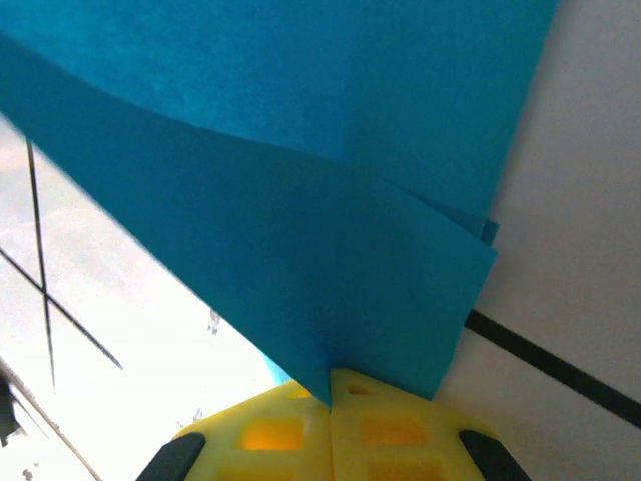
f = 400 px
Question: the depth at pixel <361, 235>? [centimeters] A rough figure will do. Tell me briefly.
Answer: Roughly 7 centimeters from the viewpoint.

Question: the depth at pixel <163, 292>? [centimeters] A rough figure will do. Tell me briefly.
Answer: Roughly 12 centimeters from the viewpoint.

Question: the depth at pixel <254, 137>? [centimeters] A rough figure will do. Tell me briefly.
Answer: Roughly 7 centimeters from the viewpoint.

Question: the depth at pixel <583, 376>? [centimeters] A rough figure will do. Tell me briefly.
Answer: Roughly 6 centimeters from the viewpoint.

Question: the depth at the paper at <301, 200>? [centimeters] A rough figure will do. Tell me briefly.
Answer: Roughly 7 centimeters from the viewpoint.

Question: the depth at pixel <303, 228>? [centimeters] A rough figure will do. Tell me briefly.
Answer: Roughly 7 centimeters from the viewpoint.

